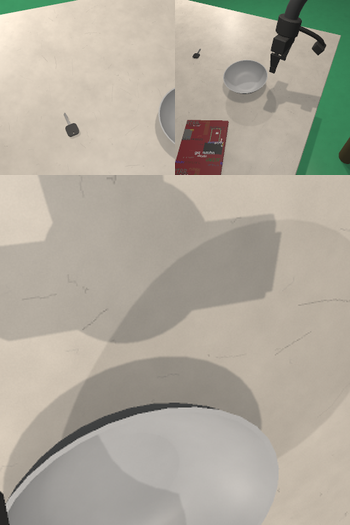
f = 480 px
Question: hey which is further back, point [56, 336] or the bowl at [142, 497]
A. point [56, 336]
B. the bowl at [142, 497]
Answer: B

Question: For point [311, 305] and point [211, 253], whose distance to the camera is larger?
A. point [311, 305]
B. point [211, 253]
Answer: A

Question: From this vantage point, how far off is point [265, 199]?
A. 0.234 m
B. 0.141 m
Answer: A

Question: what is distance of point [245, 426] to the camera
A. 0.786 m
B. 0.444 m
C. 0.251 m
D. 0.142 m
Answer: C

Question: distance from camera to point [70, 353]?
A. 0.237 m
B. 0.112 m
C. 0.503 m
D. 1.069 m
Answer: A

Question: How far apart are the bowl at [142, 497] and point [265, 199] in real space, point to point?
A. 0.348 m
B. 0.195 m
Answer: B

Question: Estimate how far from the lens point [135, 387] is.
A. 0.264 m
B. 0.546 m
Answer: A

